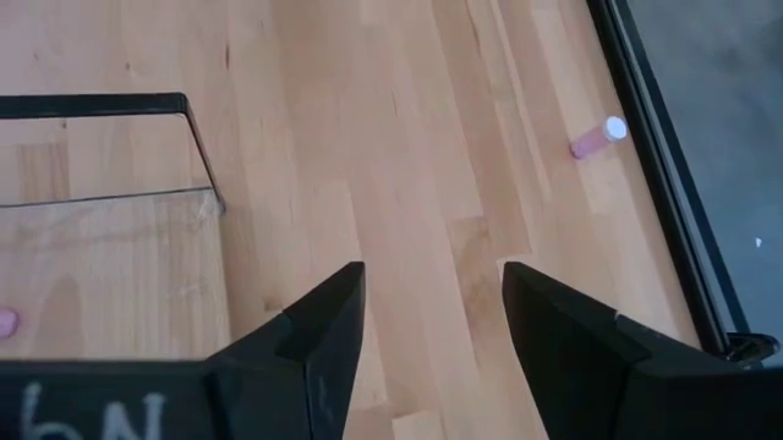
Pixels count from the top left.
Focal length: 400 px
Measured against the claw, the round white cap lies right.
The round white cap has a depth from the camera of 43 cm.
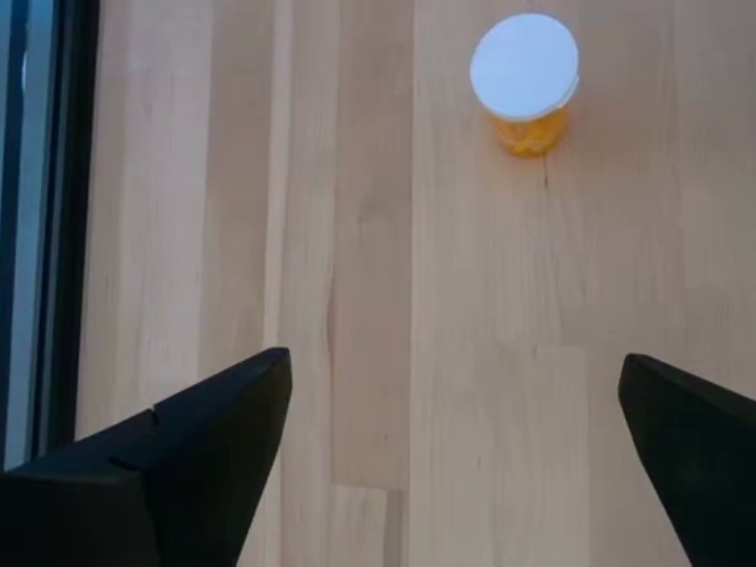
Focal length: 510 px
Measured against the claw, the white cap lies right.
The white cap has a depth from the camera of 21 cm.
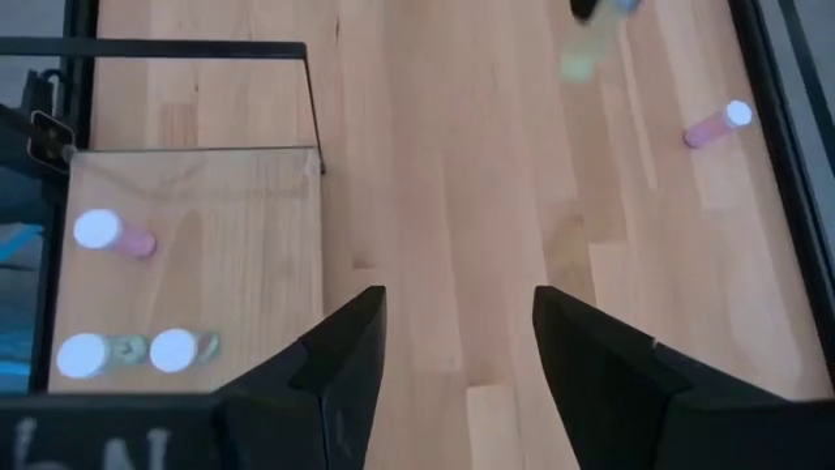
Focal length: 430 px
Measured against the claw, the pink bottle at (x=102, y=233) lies left.
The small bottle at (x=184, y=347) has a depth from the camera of 27 cm.
